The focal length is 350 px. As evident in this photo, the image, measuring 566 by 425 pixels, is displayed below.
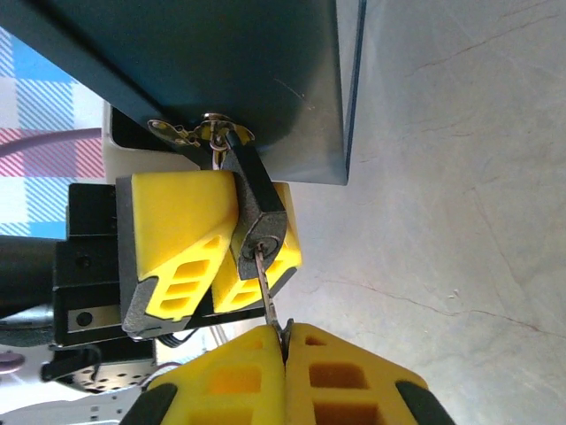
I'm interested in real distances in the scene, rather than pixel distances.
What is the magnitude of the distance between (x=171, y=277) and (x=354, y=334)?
0.173 m

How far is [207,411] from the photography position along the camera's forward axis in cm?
5.9

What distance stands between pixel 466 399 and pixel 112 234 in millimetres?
175

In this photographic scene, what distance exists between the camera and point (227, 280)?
12.2 cm

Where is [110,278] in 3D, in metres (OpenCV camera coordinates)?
(-0.073, 0.028, 0.150)

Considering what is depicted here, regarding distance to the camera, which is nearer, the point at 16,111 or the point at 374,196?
the point at 374,196

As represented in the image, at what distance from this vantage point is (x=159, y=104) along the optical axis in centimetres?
10.0

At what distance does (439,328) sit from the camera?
16.8 cm

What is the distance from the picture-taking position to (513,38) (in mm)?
131

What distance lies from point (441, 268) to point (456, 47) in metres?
0.101

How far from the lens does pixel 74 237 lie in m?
0.148

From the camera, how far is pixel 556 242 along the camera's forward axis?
4.69 inches

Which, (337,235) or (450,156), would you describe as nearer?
(450,156)

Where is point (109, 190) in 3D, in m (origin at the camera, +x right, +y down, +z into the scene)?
(-0.077, -0.010, 0.157)

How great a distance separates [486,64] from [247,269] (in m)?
0.127

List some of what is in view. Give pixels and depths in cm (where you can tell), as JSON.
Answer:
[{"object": "thin silvery key", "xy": [264, 287]}, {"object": "dark-blue painted tin", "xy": [221, 71]}, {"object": "small black padlock", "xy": [256, 216], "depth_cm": 9.5}]

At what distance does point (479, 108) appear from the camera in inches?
5.70
